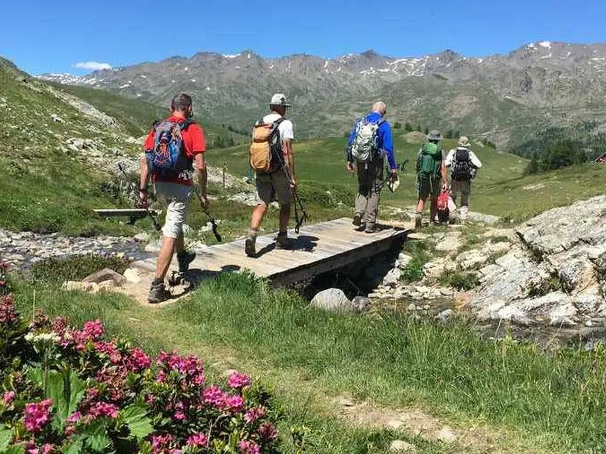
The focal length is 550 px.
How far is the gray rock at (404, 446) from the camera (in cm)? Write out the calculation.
Opposite edges: (388, 447), (415, 447)
Physical size ~ 21.4 cm
Apparent size = 415 - 388 = 27 px
Depth = focal length * physical size / apparent size = 550 * 21.4 / 27 = 435.9 cm
